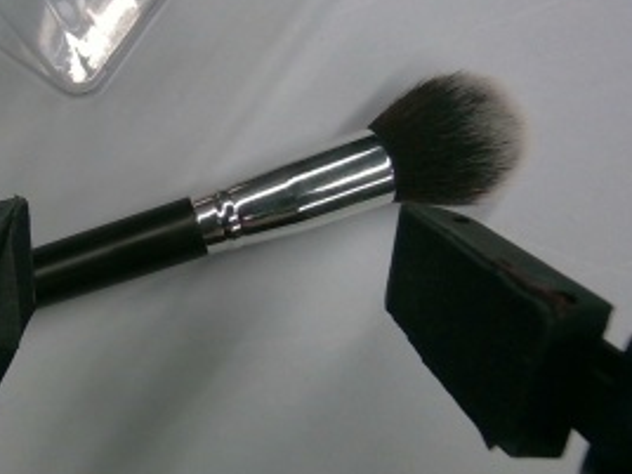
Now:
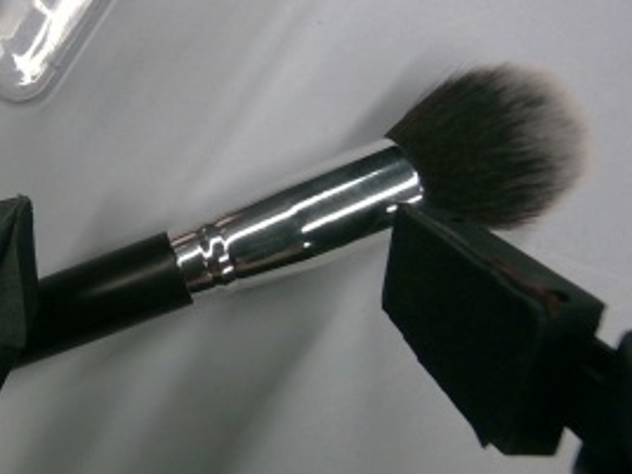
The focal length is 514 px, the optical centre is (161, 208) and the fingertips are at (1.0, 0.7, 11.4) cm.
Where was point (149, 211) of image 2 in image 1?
[177, 181]
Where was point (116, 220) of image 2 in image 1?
[149, 188]
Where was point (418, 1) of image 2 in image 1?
[402, 21]
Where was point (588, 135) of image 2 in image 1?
[526, 127]
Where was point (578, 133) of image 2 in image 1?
[517, 124]
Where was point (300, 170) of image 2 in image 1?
[299, 152]
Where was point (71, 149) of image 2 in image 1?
[116, 133]
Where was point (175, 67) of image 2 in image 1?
[203, 70]
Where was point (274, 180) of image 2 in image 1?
[279, 159]
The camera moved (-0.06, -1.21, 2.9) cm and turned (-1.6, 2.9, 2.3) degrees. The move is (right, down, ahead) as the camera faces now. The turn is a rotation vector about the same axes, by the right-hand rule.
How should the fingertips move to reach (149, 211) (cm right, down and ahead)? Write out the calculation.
In image 1: (177, 181)
Lens distortion: small
With the camera's turn undone = (177, 181) rotated by (1.6, -2.9, -2.3) degrees = (150, 166)
Shift in y = 166 - 211 = -45 px
Pixels from centre = 166 - 208 = -42 px
Depth = (focal length × move down - pixels from centre × move ahead) / shift = (514 × (-1.21) - (-42) × 2.9) / (-45) = (-621.94 - (-121.8)) / (-45) = -500.14 / (-45) = 11.1 cm
Right of the camera = (x - centre x) × depth / focal length = (149 - 161) × 11.1 / 514 = -0.3 cm
Down from the camera = (y - centre y) × depth / focal length = (211 - 208) × 11.1 / 514 = 0.1 cm
Offset = (right, down, depth) - fingertips = (-0.3, 0.1, 11.1) - (1.0, 0.7, 11.4) = (-1.3, -0.6, -0.3) cm
Is that point where the fingertips would close? yes
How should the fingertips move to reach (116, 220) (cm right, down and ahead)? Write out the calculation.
In image 1: (149, 188)
Lens distortion: small
With the camera's turn undone = (149, 188) rotated by (1.6, -2.9, -2.3) degrees = (122, 175)
Shift in y = 175 - 220 = -45 px
Pixels from centre = 175 - 208 = -33 px
Depth = (focal length × move down - pixels from centre × move ahead) / shift = (514 × (-1.21) - (-33) × 2.9) / (-45) = (-621.94 - (-95.7)) / (-45) = -526.24 / (-45) = 11.7 cm
Right of the camera = (x - centre x) × depth / focal length = (116 - 161) × 11.7 / 514 = -1.0 cm
Down from the camera = (y - centre y) × depth / focal length = (220 - 208) × 11.7 / 514 = 0.3 cm
Offset = (right, down, depth) - fingertips = (-1.0, 0.3, 11.7) - (1.0, 0.7, 11.4) = (-2.0, -0.4, 0.3) cm
Is that point where the fingertips would close? yes
